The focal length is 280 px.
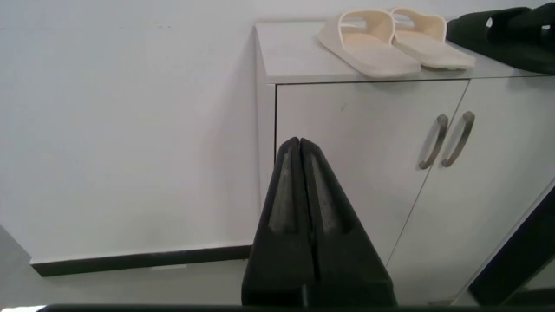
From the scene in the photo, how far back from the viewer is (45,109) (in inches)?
19.78

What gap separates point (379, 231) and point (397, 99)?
0.779ft

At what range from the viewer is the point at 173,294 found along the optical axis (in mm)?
780

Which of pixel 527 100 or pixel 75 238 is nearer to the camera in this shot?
pixel 527 100

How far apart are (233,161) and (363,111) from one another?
14.73 inches

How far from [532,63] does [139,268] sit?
950mm

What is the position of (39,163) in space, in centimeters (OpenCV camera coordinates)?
(-48.2, 0.7, 56.9)

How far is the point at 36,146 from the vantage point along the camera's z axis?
54.5 cm

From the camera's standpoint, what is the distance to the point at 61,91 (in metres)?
0.486

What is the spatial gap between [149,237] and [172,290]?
166 millimetres

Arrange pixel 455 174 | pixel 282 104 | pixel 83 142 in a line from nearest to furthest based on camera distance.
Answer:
pixel 282 104
pixel 455 174
pixel 83 142

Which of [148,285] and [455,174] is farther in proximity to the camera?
[148,285]

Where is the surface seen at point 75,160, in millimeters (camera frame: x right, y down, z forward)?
(-412, 2, 575)

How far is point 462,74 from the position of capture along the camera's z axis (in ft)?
0.986

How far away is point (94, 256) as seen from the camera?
775 millimetres

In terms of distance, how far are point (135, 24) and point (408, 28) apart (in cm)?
40.6

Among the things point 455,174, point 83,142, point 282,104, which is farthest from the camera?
point 83,142

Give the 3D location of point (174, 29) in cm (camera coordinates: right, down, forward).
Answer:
(-16.3, -20.8, 45.0)

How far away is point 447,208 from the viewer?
1.451 feet

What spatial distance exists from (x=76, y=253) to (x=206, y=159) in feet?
1.591

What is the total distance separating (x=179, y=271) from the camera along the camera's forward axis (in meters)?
0.821

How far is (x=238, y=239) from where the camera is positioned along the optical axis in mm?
812

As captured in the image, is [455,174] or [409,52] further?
[455,174]
